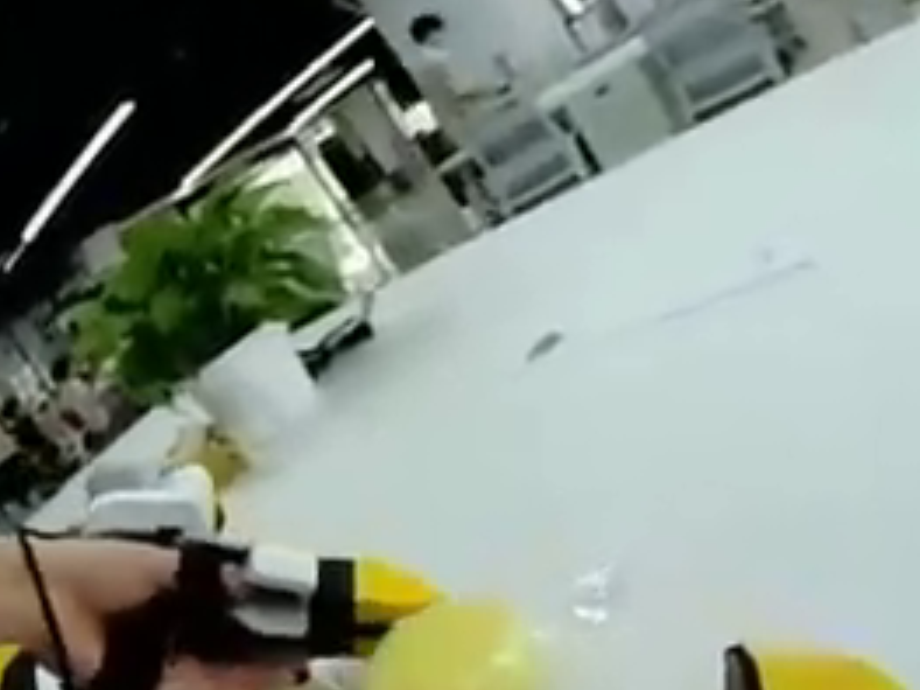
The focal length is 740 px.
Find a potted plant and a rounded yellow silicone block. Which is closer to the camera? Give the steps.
Potted plant: pixel (208, 292), depth ≈ 89.3 cm
Rounded yellow silicone block: pixel (456, 677), depth ≈ 26.7 cm
Comparison: 26.7 < 89.3
Closer to the camera: rounded yellow silicone block
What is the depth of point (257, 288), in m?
0.891
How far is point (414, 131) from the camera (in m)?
5.647
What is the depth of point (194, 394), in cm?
93.5
